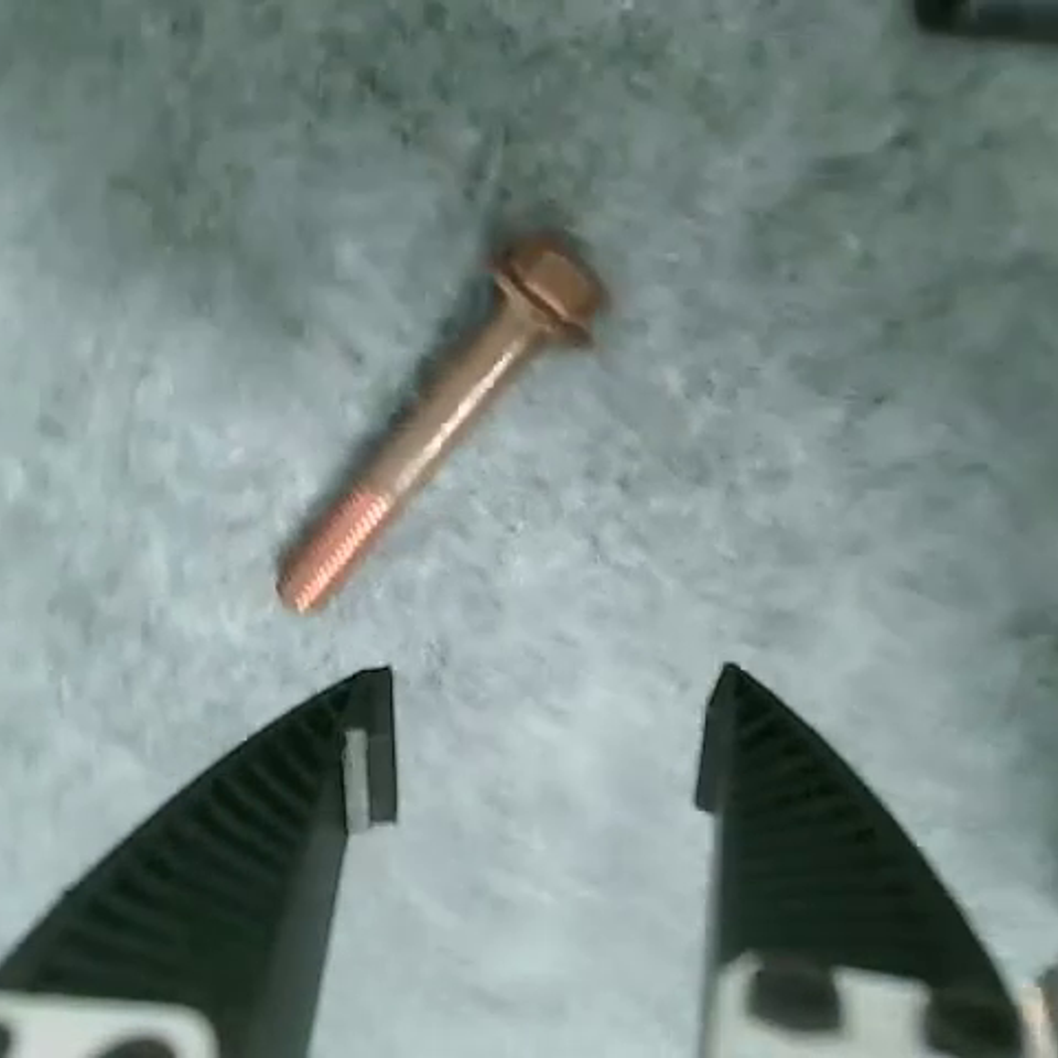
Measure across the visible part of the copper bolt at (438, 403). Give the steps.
Real size ≈ 6.5 cm
Edges: (307, 533), (581, 262)
Apparent size = √((581 - 307)² + (533 - 262)²) = 385 px
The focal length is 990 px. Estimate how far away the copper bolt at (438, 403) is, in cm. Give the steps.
Depth = focal length × real size / apparent size = 990 × 6.5 / 385 = 16.7 cm
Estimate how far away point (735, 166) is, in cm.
15.4
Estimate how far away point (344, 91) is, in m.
0.147
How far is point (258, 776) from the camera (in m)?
0.109
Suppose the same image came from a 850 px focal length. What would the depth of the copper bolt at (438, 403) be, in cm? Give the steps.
Depth = focal length × real size / apparent size = 850 × 6.5 / 385 = 14.4 cm
